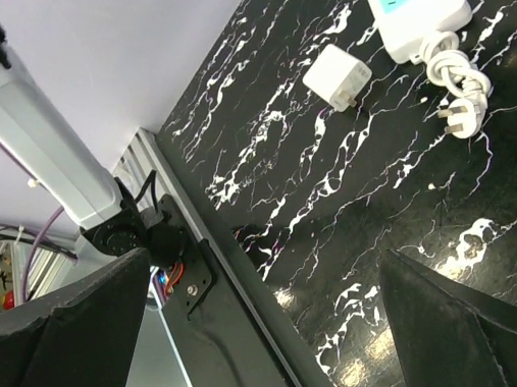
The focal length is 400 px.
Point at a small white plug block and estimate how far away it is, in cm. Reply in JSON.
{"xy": [338, 74], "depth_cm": 42.8}
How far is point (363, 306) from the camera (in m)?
0.372
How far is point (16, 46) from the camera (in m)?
0.604
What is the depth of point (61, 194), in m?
0.417
